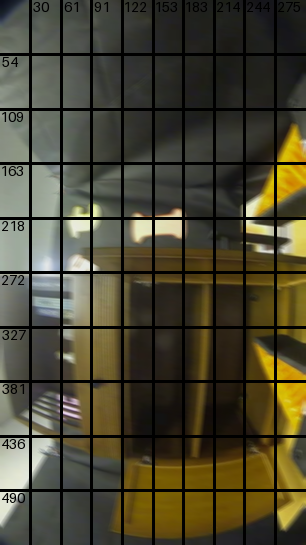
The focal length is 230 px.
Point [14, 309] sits 66.5 centimetres from the camera.
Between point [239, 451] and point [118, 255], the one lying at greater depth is point [239, 451].
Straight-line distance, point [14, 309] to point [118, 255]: 71.7 centimetres.
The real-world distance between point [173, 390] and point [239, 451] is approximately 38.9 centimetres.
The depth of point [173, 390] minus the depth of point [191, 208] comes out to -34.7 centimetres.
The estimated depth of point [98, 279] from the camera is 52.4 centimetres.
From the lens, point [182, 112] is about 62.3 centimetres away.
